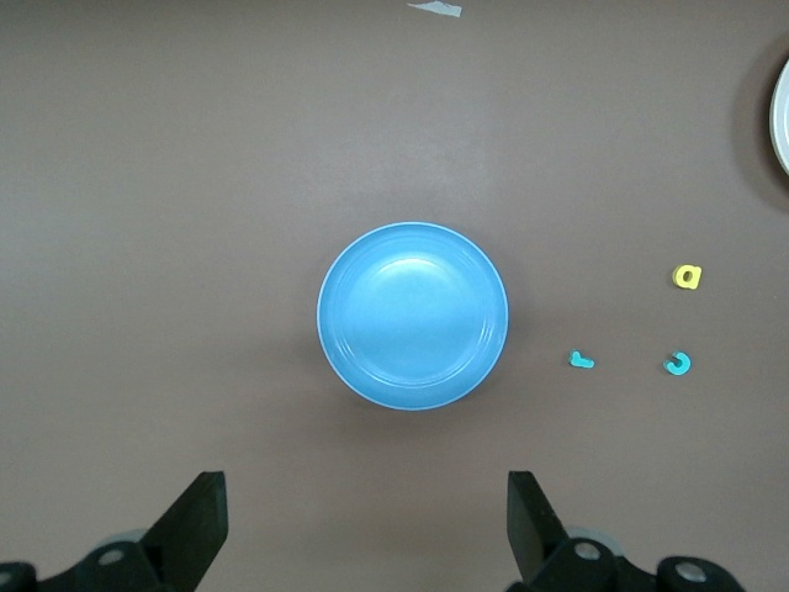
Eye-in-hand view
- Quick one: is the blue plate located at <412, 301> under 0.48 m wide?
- Yes
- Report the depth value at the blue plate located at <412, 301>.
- I'd estimate 51.2 cm.
